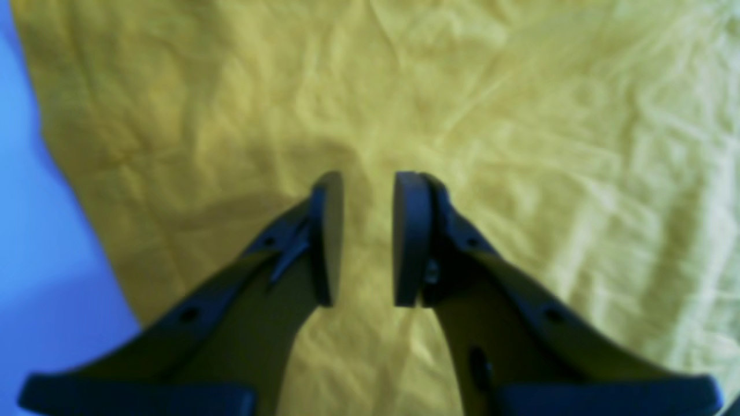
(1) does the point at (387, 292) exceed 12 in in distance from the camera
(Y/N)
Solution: N
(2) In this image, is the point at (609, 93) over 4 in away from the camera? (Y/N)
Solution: Y
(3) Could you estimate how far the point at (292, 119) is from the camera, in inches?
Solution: 5.3
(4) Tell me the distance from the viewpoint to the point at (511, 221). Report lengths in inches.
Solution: 5.8
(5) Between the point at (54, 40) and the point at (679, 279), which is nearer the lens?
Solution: point at (54, 40)
